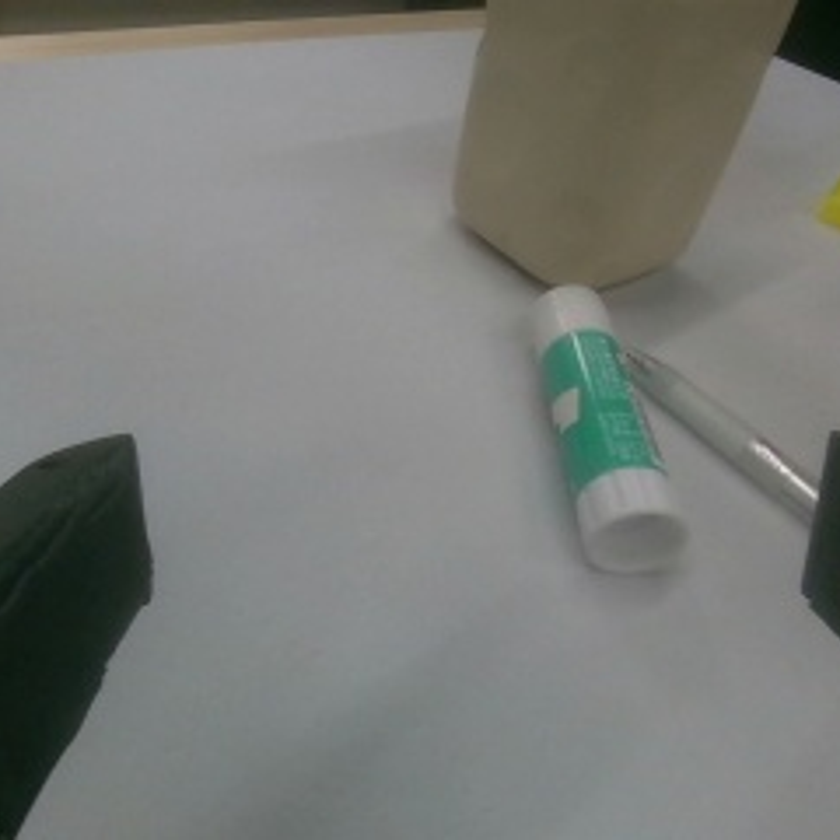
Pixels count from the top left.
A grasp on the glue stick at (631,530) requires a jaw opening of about 0.022 m.
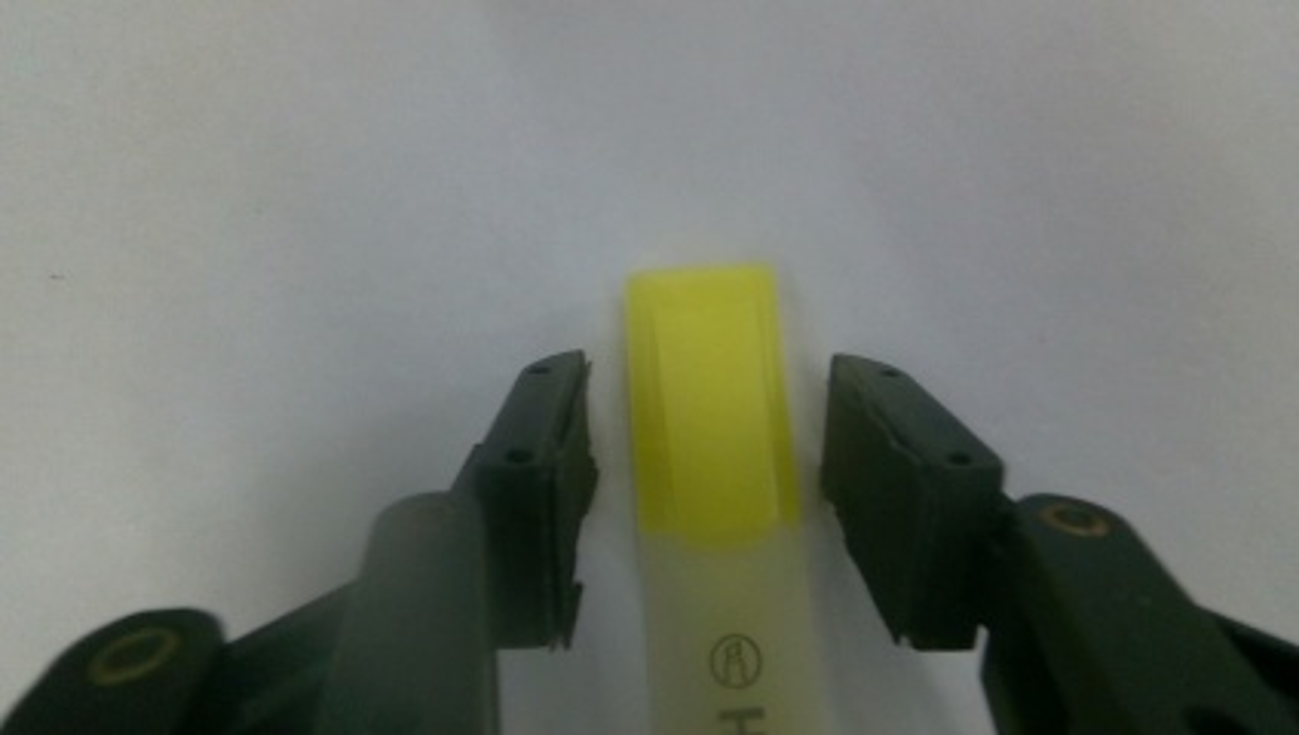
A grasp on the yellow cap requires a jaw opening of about 0.023 m.
